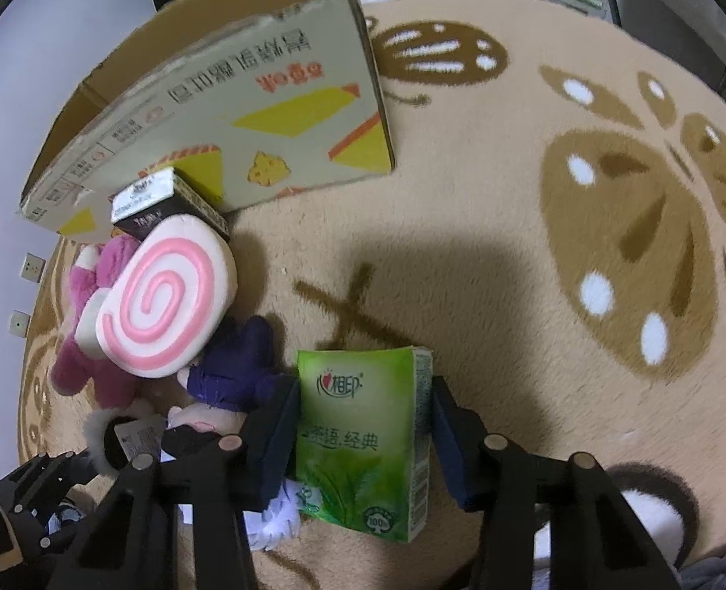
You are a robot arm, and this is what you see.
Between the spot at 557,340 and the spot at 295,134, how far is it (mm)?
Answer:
Around 154 mm, point to point.
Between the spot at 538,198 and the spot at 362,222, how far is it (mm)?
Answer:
Around 98 mm, point to point.
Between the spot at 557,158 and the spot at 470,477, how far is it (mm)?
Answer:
Around 175 mm, point to point.
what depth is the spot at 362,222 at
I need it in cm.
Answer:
16.1 cm.
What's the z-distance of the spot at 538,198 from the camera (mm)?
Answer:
142 mm from the camera.
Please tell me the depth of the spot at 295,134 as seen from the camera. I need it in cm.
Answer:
Looks like 12.5 cm.
